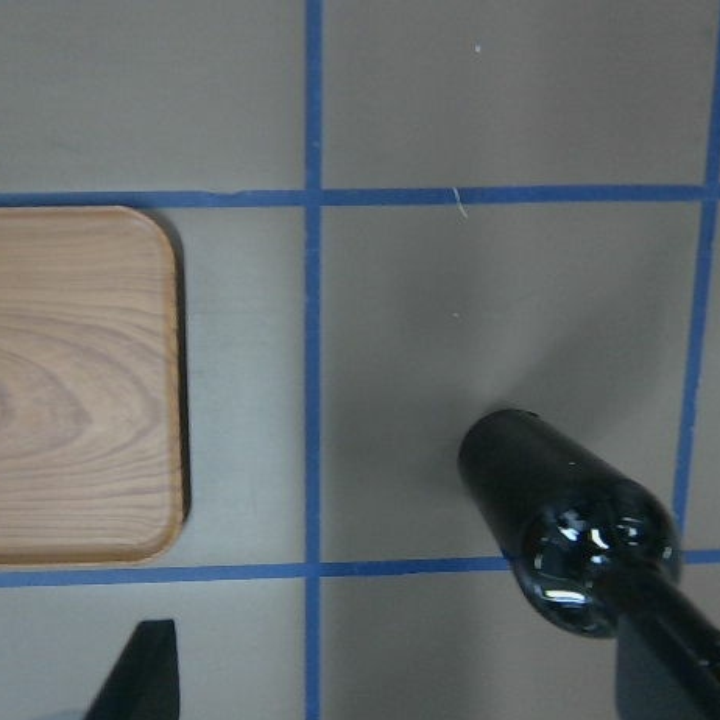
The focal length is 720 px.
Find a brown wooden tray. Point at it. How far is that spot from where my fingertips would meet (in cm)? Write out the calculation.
Where the fingertips would meet: pixel (392, 635), depth ≈ 16.0 cm
Brown wooden tray: pixel (8, 432), depth ≈ 45.2 cm
Ahead = object depth − fingertip depth = 45.2 − 16.0 = 29.2 cm
Right of the fingertips ≈ -21.7 cm
Down from the fingertips ≈ -2.3 cm
Distance = √(ahead² + right² + down²) = √(29.2² + (-21.7)² + (-2.3)²) = 36.5 cm
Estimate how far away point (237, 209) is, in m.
0.434
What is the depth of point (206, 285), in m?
0.441
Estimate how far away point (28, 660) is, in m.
0.483
